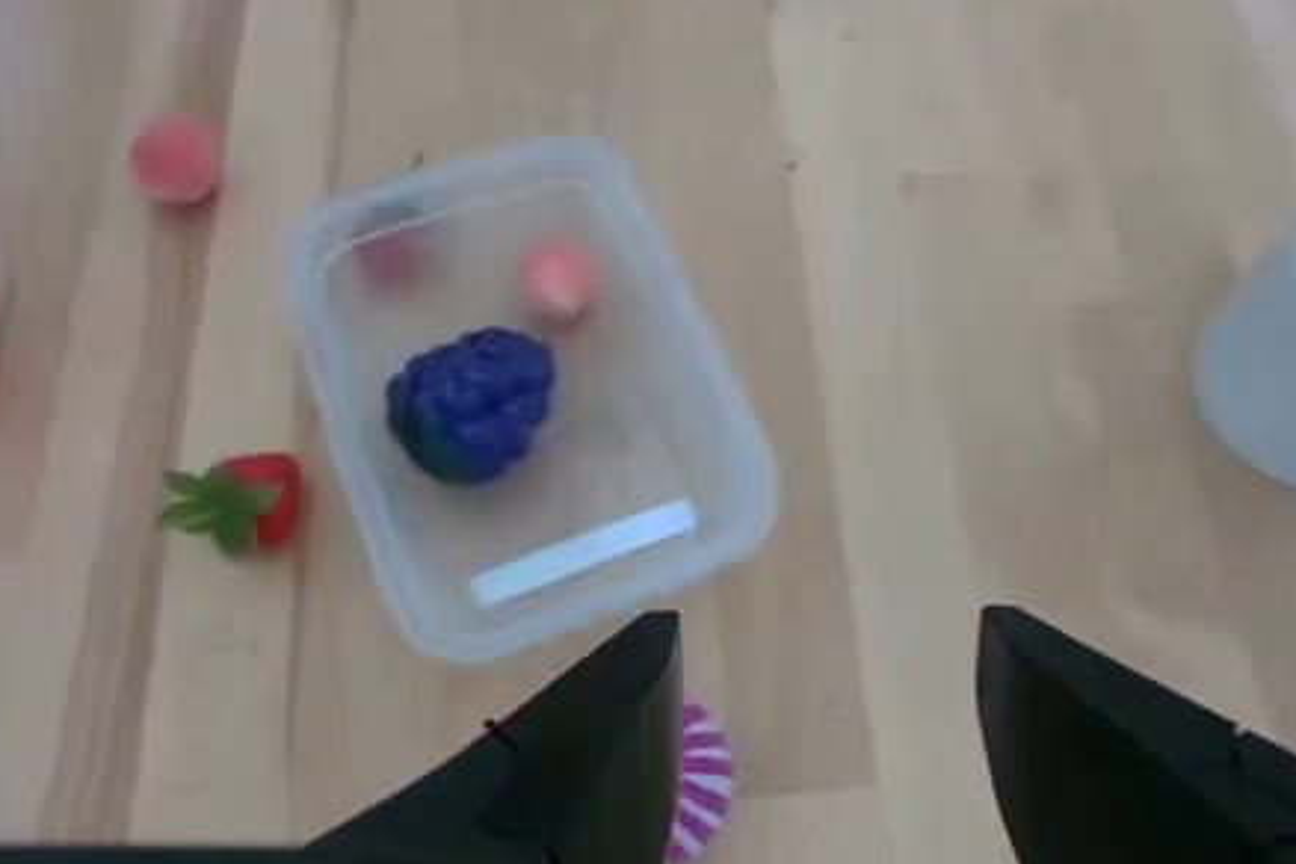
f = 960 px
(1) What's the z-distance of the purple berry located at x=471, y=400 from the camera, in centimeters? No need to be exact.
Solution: It's about 30 centimeters away.
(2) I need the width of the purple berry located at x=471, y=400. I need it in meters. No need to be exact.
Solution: 0.06 meters wide.
